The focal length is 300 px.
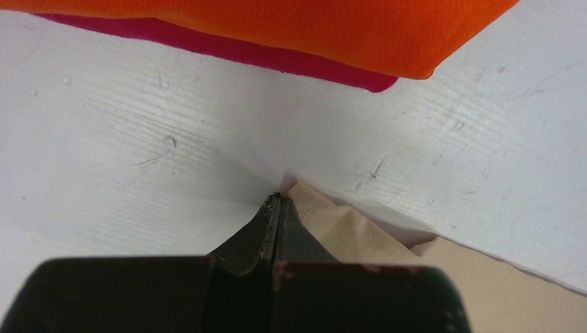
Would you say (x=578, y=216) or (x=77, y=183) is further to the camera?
(x=578, y=216)

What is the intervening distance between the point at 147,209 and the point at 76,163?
36 mm

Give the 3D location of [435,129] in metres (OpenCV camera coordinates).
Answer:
(0.070, -0.020, 0.144)

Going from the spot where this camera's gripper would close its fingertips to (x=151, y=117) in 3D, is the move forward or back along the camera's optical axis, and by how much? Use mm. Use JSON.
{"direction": "back", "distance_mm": 24}

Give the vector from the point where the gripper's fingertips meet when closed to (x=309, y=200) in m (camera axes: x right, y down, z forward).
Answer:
(0.014, -0.001, 0.003)

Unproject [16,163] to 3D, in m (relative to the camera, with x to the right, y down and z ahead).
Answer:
(-0.118, -0.003, 0.127)

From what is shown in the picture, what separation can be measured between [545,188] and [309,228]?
0.139m

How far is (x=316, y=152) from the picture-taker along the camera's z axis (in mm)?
142

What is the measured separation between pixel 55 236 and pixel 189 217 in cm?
6.6

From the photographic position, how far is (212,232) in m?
0.156

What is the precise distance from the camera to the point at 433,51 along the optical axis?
0.089m

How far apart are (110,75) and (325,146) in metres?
0.094

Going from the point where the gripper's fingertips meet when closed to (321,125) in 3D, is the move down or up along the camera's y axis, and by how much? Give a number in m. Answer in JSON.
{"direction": "up", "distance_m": 0.037}

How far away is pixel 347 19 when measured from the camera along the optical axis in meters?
0.084

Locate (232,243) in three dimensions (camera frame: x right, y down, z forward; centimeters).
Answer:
(-1.8, 2.2, 8.8)

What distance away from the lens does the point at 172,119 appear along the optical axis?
0.127 metres

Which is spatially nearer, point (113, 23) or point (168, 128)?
point (113, 23)

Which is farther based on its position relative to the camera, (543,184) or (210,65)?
(543,184)

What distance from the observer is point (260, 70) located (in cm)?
12.2

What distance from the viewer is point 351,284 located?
31mm

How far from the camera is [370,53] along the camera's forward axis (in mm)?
92

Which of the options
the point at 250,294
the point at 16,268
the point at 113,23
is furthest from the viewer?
the point at 16,268

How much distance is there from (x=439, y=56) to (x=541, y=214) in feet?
0.499

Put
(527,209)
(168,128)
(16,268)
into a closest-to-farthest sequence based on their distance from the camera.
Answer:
(168,128) → (16,268) → (527,209)

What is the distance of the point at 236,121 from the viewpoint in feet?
0.427

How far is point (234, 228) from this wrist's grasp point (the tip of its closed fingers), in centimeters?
2.9
